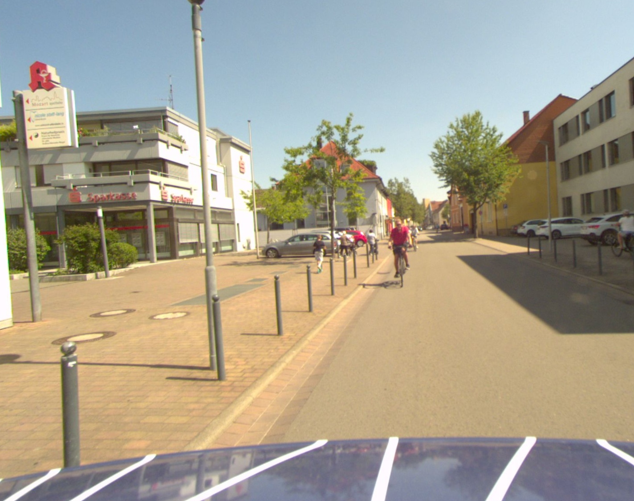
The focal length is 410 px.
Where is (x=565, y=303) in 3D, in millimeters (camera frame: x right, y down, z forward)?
(5253, 1126, 7710)

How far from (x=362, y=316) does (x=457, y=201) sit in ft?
209

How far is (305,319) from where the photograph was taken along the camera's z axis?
792 cm

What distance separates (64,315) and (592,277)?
13.2 meters

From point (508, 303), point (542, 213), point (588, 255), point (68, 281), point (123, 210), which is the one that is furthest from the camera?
point (542, 213)

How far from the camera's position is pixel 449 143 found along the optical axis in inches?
1340

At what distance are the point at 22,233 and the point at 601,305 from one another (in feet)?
36.6

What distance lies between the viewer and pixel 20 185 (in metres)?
8.56

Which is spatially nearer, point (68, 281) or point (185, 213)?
point (68, 281)

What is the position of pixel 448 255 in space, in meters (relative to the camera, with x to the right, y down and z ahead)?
(7.04, 0.29, 20.28)

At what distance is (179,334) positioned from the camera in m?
7.53

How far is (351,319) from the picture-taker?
8.05m

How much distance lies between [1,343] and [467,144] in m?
34.3

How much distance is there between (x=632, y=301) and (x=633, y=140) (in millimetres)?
21256

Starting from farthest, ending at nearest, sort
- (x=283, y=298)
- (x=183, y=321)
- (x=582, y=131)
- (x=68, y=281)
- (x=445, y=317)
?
(x=582, y=131), (x=68, y=281), (x=283, y=298), (x=183, y=321), (x=445, y=317)

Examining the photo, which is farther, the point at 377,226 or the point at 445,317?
the point at 377,226

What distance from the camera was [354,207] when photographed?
47177 millimetres

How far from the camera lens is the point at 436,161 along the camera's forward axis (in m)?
39.3

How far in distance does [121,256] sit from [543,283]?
756 inches

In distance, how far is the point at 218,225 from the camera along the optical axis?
32160 millimetres

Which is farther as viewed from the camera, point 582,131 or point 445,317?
point 582,131

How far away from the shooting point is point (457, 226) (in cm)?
6704

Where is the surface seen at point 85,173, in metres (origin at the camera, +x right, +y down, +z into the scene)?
(-13.23, -4.67, 27.16)
